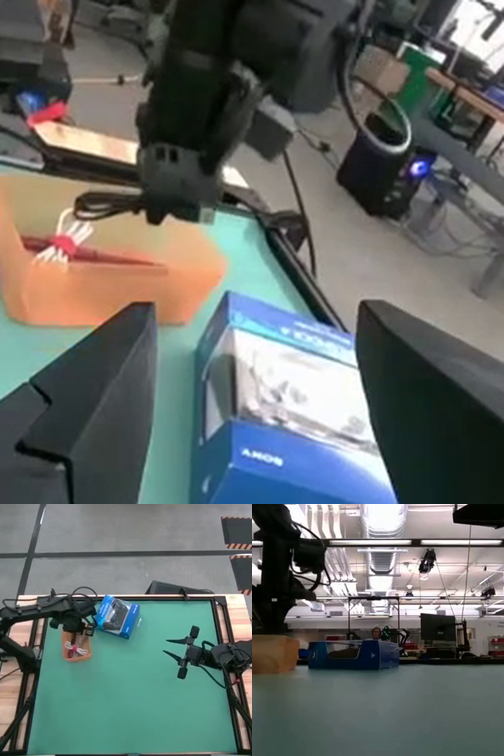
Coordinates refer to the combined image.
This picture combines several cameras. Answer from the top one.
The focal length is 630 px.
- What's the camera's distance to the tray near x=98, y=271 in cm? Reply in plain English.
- 46 cm from the camera.
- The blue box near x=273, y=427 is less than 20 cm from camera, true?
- no
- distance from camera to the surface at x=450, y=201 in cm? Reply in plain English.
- Around 369 cm.
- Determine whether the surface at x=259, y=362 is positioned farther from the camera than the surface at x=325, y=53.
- yes
